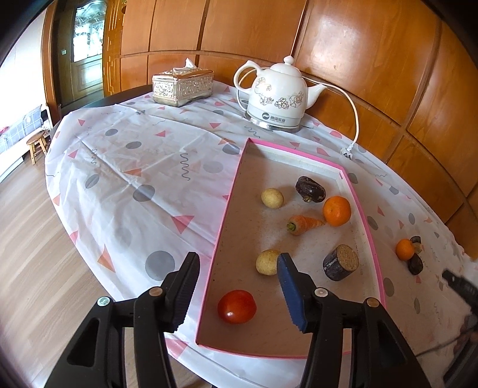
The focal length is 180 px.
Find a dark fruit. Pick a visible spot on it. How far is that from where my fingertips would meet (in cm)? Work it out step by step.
Where the fingertips would meet: at (237, 255), depth ≈ 13.1 cm
Dark fruit: at (310, 189), depth ≈ 22.6 cm
Ahead = object depth - fingertip depth = 22.6 - 13.1 = 9.5 cm
Right of the fingertips ≈ 9.5 cm
Down from the fingertips ≈ -5.9 cm
Straight-line distance = sqrt(ahead^2 + right^2 + down^2) = sqrt(9.5^2 + 9.5^2 + (-5.9)^2) = 14.7 cm
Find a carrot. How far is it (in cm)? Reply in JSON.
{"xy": [303, 224], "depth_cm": 19.5}
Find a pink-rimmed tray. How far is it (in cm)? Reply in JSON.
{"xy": [226, 209], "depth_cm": 17.7}
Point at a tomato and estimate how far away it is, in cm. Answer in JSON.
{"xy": [237, 306], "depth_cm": 12.3}
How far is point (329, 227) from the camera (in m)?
0.225
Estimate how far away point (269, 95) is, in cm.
35.5
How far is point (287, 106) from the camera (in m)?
0.362
